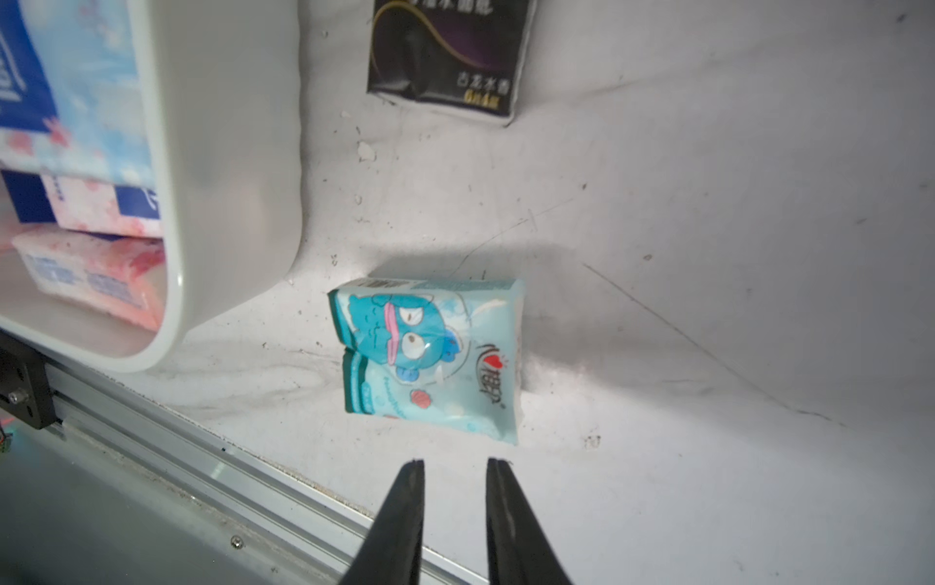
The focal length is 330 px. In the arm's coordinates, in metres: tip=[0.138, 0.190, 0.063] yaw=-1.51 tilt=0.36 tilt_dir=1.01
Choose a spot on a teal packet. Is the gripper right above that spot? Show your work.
Teal packet: at (429, 355)
Where the gripper would land: (476, 432)
Error right in the image ~ -0.016 m
Error up in the image ~ 0.026 m
Image right, in the arm's axes = (cos(yaw), sin(yaw)) = (cos(-1.51), sin(-1.51)) = (0.061, -0.998)
Image up, in the arm's axes = (-sin(yaw), cos(yaw)) = (0.998, 0.061)
Move = error right * image right + error up * image up = -0.016 * (0.061, -0.998) + 0.026 * (0.998, 0.061) = (0.025, 0.018) m
Goal = tip + move = (0.138, 0.190) + (0.025, 0.018) = (0.163, 0.208) m
Length of the move = sqrt(0.025**2 + 0.018**2) = 0.031 m
Lined up (within 0.02 m)? 0.031 >= 0.02, so no
